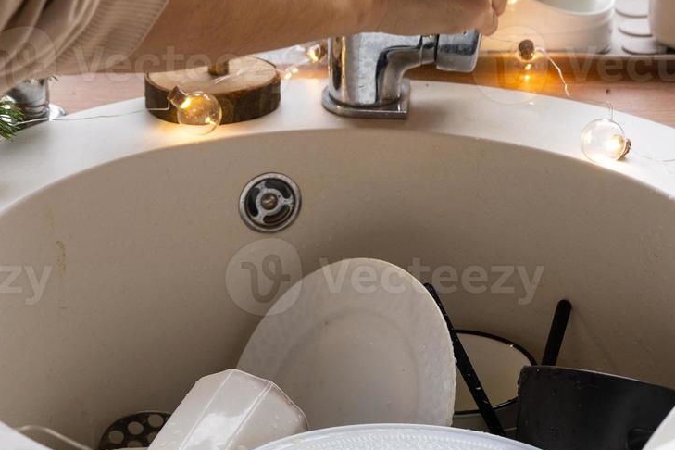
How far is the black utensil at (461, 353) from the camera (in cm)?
90.0
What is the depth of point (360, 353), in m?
0.906
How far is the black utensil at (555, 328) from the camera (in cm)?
92.5
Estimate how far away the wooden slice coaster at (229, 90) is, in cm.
93.4
